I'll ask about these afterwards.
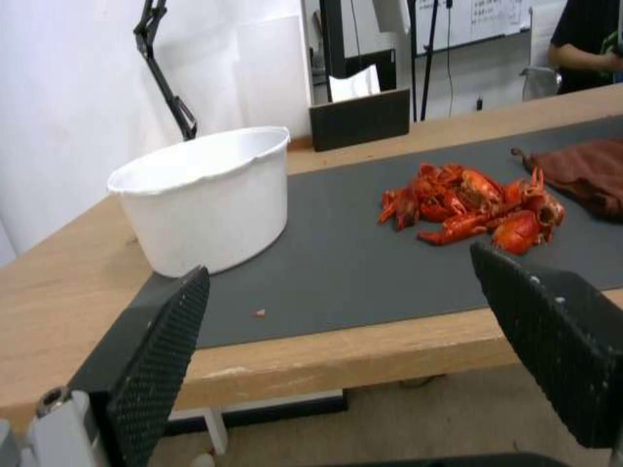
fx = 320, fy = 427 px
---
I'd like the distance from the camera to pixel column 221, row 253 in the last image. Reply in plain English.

The z-distance from the camera to pixel column 221, row 253 in the last image is 37.2 centimeters.

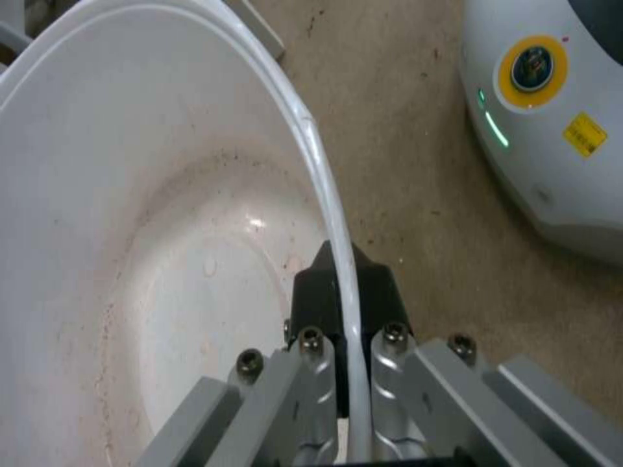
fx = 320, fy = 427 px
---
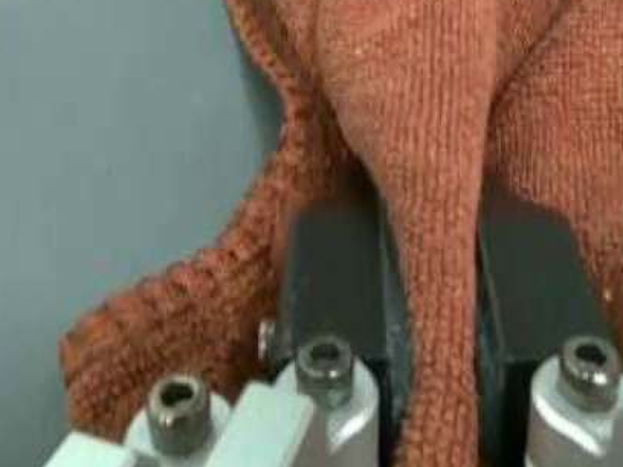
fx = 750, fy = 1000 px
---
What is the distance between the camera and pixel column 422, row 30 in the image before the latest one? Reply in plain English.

The z-distance from the camera to pixel column 422, row 30 in the image before the latest one is 81.7 centimeters.

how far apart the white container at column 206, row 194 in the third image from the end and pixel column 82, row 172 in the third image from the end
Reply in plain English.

In the real scene, the white container at column 206, row 194 in the third image from the end and pixel column 82, row 172 in the third image from the end are separated by 78.4 centimeters, point to point.

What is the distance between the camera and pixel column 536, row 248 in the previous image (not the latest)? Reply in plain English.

The camera sees pixel column 536, row 248 in the previous image (not the latest) at a depth of 64.5 centimeters.

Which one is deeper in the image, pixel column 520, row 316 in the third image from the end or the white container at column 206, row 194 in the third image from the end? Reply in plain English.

Ranking the white container at column 206, row 194 in the third image from the end and pixel column 520, row 316 in the third image from the end by depth, the farther comes out as the white container at column 206, row 194 in the third image from the end.

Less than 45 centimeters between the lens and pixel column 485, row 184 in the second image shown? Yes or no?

no

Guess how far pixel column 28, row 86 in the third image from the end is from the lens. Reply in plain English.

The camera is separated from pixel column 28, row 86 in the third image from the end by 81.9 centimeters.

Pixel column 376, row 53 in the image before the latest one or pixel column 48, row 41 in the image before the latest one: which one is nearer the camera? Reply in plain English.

Of pixel column 376, row 53 in the image before the latest one and pixel column 48, row 41 in the image before the latest one, the camera is closer to pixel column 48, row 41 in the image before the latest one.

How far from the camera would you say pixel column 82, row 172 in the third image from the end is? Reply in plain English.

From where the picture was taken, pixel column 82, row 172 in the third image from the end is about 89.6 centimeters away.

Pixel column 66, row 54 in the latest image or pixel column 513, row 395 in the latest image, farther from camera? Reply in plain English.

Depth comparison of pixel column 66, row 54 in the latest image and pixel column 513, row 395 in the latest image: the farther is pixel column 66, row 54 in the latest image.

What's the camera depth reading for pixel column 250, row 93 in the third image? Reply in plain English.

From the lens, pixel column 250, row 93 in the third image is about 13.9 centimeters away.

